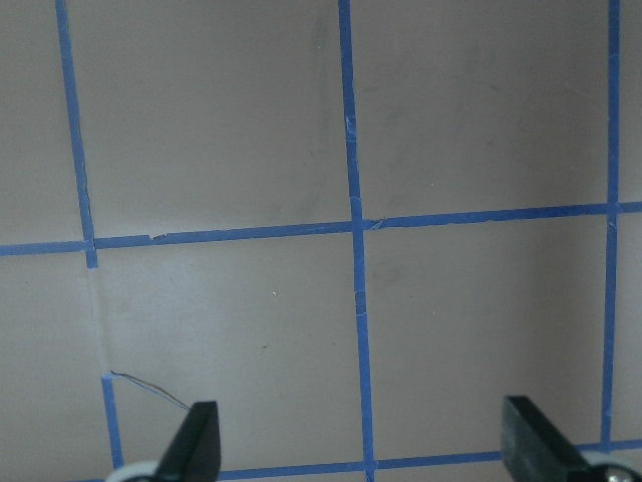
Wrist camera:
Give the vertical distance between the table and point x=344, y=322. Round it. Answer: 0 inches
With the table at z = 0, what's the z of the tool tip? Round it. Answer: 11 inches
